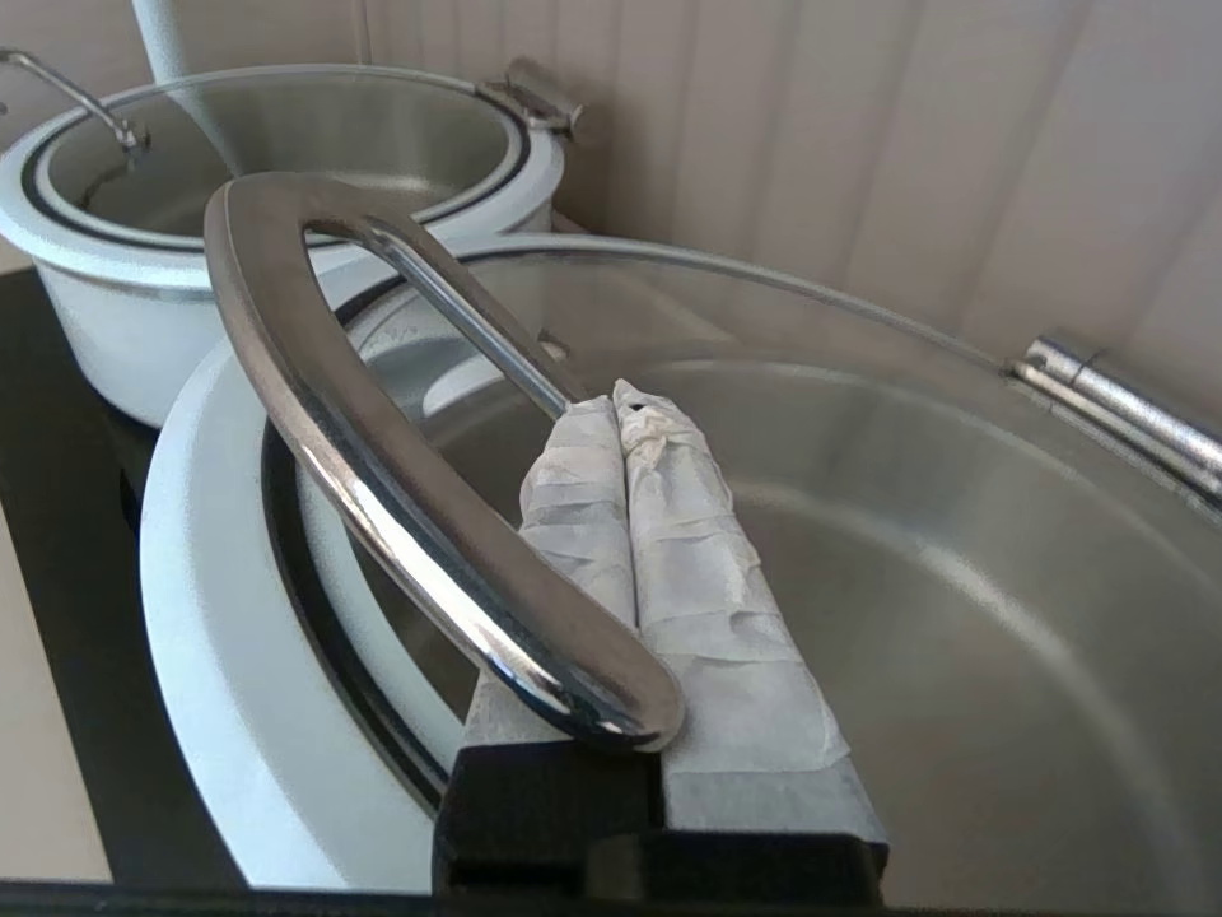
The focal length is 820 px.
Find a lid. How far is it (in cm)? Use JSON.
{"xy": [388, 129], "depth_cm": 61.9}
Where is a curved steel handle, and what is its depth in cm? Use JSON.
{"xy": [117, 125], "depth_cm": 45.9}
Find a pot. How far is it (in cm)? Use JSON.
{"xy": [99, 186], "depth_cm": 48.0}
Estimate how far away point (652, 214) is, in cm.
60.2
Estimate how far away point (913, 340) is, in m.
0.385
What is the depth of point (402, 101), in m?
0.613
